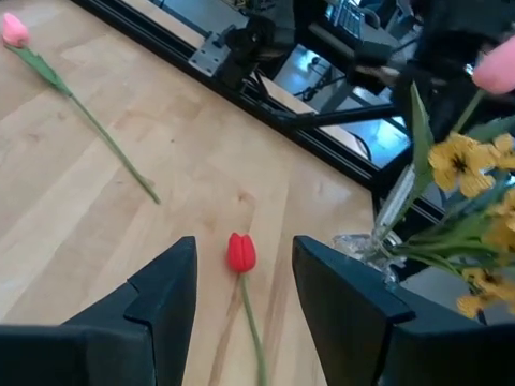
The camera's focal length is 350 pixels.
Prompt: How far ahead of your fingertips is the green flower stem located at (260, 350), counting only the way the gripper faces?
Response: About 20.0 centimeters.

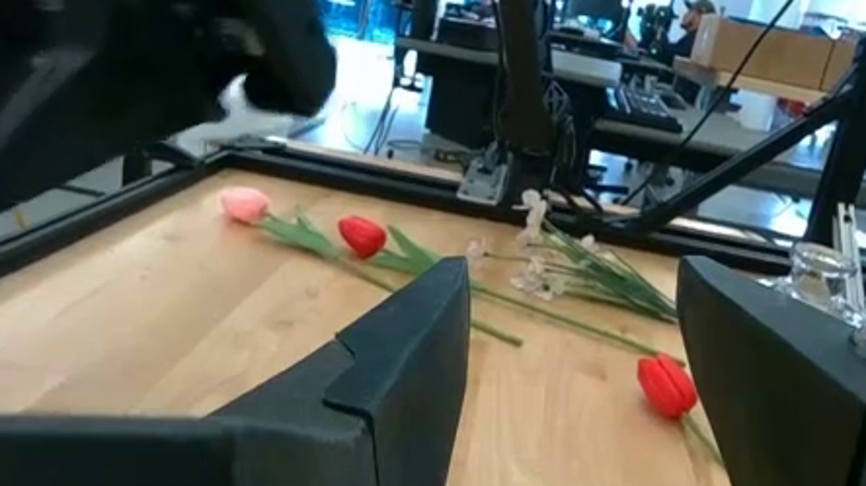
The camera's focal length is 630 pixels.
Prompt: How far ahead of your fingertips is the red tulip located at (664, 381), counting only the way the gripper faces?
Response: About 26.9 centimeters.

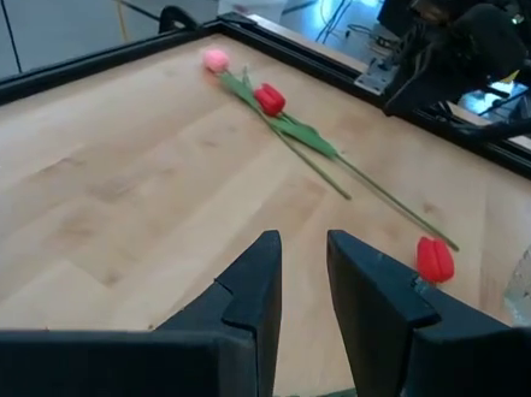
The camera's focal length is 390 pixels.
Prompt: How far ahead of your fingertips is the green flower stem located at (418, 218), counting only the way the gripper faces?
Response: About 33.0 centimeters.

